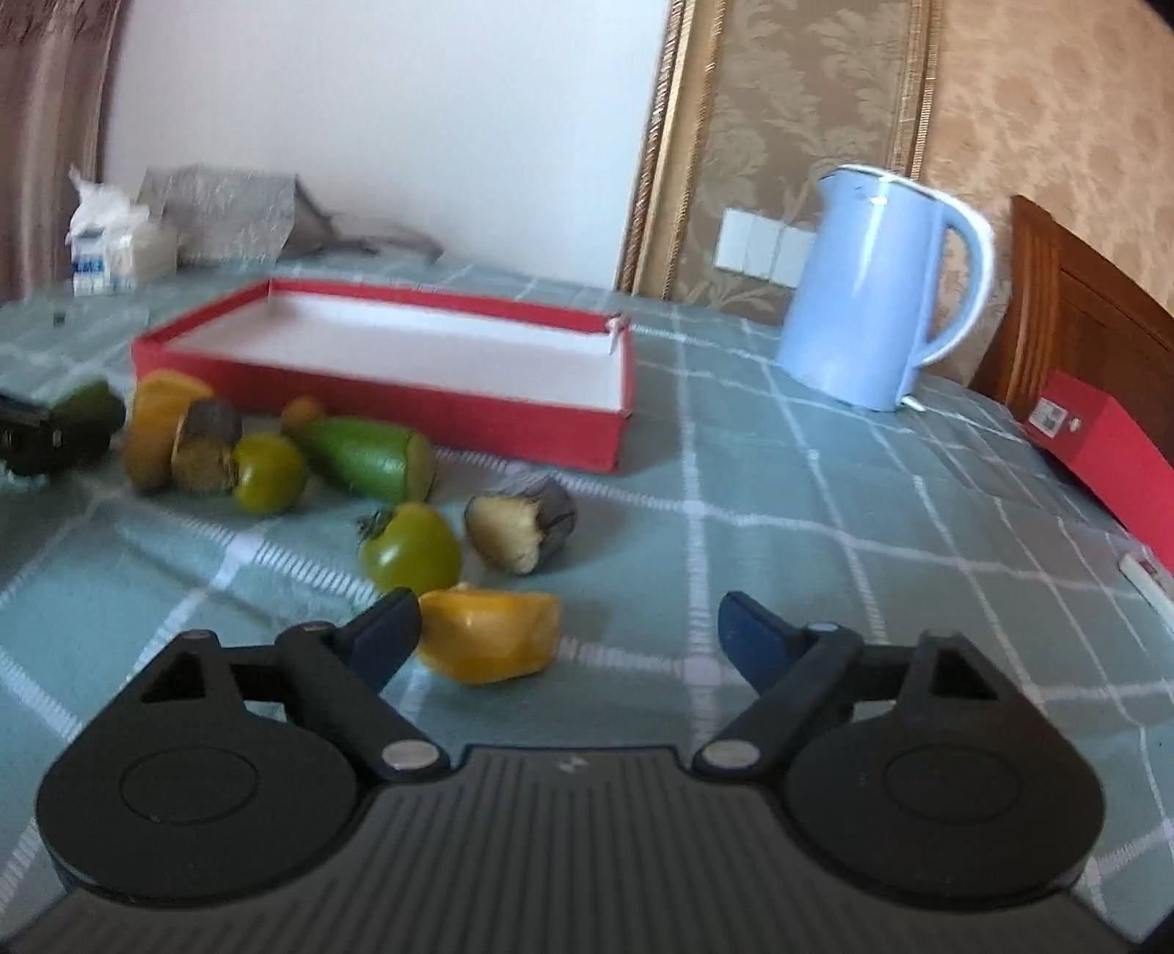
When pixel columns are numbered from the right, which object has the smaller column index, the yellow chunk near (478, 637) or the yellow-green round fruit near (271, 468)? The yellow chunk
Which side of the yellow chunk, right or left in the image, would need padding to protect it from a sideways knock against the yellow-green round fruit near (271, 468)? Left
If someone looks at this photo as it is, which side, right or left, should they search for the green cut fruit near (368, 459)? Left
